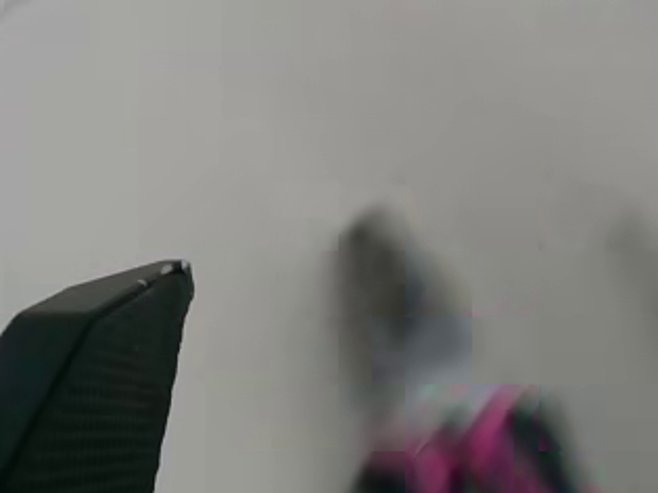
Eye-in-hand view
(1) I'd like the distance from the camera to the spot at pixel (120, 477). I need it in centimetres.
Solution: 8.1 centimetres.
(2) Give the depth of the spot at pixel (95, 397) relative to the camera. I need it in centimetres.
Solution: 7.5 centimetres.
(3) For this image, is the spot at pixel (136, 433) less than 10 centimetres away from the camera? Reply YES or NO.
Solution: YES.
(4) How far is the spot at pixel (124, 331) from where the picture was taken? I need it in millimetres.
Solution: 82 millimetres.
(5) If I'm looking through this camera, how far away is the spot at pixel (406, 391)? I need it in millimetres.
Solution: 227 millimetres.
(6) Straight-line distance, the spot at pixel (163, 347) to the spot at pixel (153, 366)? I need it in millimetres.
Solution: 4 millimetres.
